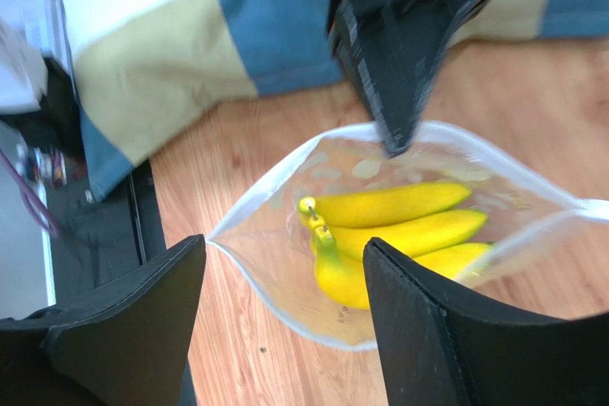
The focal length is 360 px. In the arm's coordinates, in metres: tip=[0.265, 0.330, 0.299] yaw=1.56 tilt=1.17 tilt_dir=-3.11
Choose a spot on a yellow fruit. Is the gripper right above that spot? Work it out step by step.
Yellow fruit: pixel (389, 206)
Where the gripper would land: (315, 286)
Gap right in the image ≈ 0.067 m
Gap up in the image ≈ 0.052 m
Image right, in the arm's axes = (cos(yaw), sin(yaw)) = (cos(1.56), sin(1.56)) = (0.011, 1.000)
Image up, in the arm's axes = (-sin(yaw), cos(yaw)) = (-1.000, 0.011)
Move = gap right * image right + gap up * image up = 0.067 * (0.011, 1.000) + 0.052 * (-1.000, 0.011) = (-0.051, 0.068) m
New position = tip + move = (0.265, 0.330) + (-0.051, 0.068) = (0.214, 0.398) m
Length of the move = sqrt((-0.051)^2 + 0.068^2) = 0.085 m
Lined up (within 0.02 m)? 0.085 >= 0.02, so no
